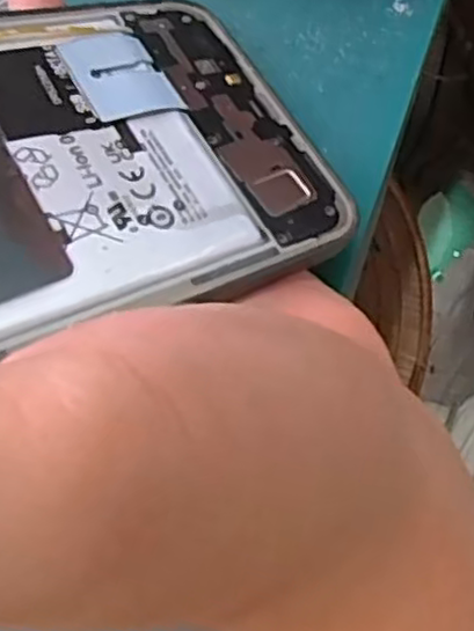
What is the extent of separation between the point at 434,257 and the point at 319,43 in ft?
2.425

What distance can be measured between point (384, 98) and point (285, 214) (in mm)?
46

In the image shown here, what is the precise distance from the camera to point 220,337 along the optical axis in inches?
4.37

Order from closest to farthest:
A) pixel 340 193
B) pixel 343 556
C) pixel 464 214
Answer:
1. pixel 343 556
2. pixel 340 193
3. pixel 464 214

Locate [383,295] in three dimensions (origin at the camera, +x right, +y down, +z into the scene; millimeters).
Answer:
(117, -17, 630)

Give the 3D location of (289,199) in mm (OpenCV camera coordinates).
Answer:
(11, -25, 167)

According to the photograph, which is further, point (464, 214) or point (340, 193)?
point (464, 214)

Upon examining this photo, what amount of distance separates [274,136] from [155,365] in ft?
0.293

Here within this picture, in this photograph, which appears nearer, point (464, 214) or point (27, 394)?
point (27, 394)

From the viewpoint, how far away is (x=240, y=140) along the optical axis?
171 mm

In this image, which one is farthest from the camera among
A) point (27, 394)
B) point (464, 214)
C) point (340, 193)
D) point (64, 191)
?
point (464, 214)

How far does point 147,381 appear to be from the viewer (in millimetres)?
99

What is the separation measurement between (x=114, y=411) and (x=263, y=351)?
1.02 inches

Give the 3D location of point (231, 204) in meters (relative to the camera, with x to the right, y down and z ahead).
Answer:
(-0.001, -0.023, 0.160)

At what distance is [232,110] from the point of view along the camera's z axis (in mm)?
174

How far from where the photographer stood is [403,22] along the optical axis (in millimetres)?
185

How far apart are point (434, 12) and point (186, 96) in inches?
2.68

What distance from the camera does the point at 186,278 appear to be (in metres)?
0.148

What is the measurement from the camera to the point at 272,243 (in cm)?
16.0

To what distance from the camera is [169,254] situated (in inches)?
5.88

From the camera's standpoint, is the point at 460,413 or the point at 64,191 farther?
the point at 460,413

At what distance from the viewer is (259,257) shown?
15.7 centimetres

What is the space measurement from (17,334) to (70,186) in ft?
0.103
